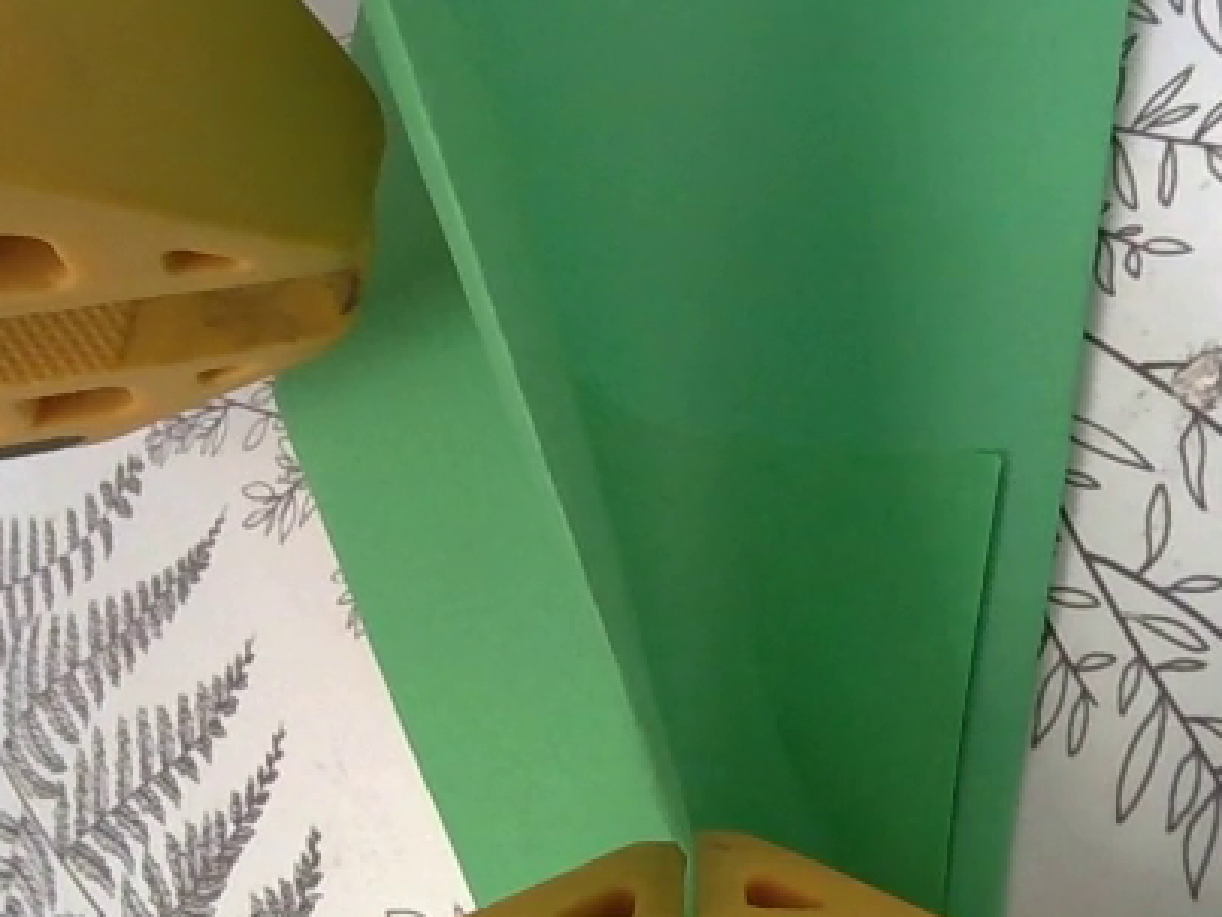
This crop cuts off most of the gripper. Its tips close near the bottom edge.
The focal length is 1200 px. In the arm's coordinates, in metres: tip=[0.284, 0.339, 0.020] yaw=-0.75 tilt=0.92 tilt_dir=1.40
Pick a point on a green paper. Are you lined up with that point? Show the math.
Green paper: pixel (751, 25)
Where the gripper would land if lowered vertically: (736, 898)
Error right in the picture ≈ 0.007 m
Error up in the picture ≈ 0.078 m
Picture right, in the arm's axes = (cos(yaw), sin(yaw)) = (cos(-0.75), sin(-0.75)) = (0.732, -0.682)
Picture up, in the arm's axes = (-sin(yaw), cos(yaw)) = (0.682, 0.732)
Move = error right × picture right + error up × picture up = 0.007 × (0.732, -0.682) + 0.078 × (0.682, 0.732) = (0.058, 0.052) m
New position = tip + move = (0.284, 0.339) + (0.058, 0.052) = (0.342, 0.391) m
Length of the move = √(0.058² + 0.052²) = 0.078 m
Lined up (within 0.02 m)? 0.078 ≥ 0.02, so no
